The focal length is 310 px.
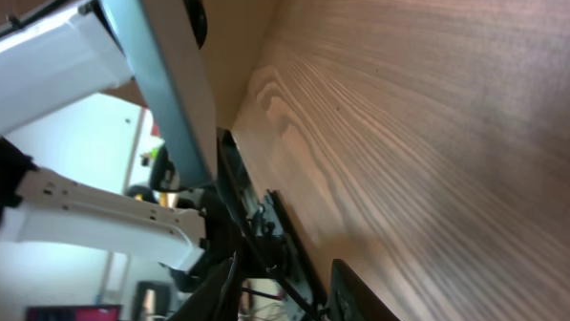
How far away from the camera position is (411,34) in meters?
0.362

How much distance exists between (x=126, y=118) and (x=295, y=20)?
1.850 meters

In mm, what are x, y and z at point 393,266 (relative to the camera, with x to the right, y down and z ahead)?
(113, 110, 321)

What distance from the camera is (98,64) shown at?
217 mm

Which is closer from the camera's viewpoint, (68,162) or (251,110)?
(251,110)

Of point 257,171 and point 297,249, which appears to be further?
point 257,171

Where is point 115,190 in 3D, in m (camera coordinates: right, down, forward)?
(-1.263, 0.224, 2.289)

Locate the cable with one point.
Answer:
(292,290)

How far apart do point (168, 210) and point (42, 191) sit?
0.427 ft

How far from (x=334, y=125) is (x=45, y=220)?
0.363 meters

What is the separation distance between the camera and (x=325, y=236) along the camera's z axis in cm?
43.4

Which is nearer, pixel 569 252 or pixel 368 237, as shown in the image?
pixel 569 252

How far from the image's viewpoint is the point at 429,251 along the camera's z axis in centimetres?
28.9

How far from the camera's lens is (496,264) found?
23.7 cm

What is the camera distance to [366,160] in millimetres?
389

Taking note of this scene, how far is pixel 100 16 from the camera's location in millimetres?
197

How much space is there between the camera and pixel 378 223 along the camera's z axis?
13.80 inches

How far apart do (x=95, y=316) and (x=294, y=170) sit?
129.9 cm
